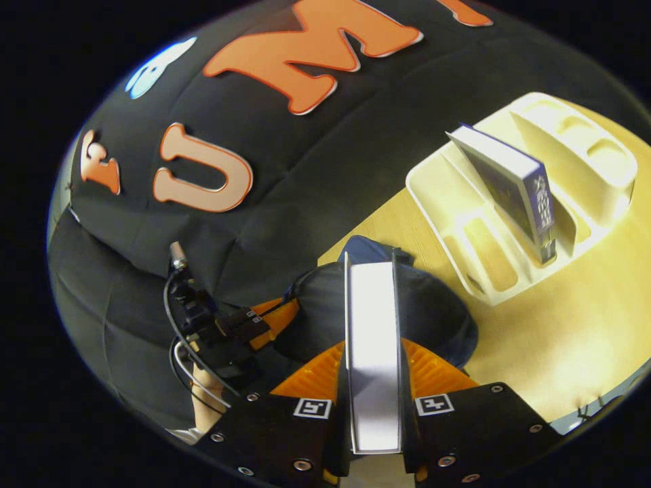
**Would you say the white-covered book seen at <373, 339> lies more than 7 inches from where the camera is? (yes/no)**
No

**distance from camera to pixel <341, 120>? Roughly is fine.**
Roughly 16 inches

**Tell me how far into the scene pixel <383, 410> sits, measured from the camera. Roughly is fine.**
Roughly 3 inches

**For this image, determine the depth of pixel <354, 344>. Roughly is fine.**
Roughly 4 inches

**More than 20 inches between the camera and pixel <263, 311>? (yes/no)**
No

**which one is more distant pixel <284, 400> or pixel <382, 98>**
Pixel <382, 98>

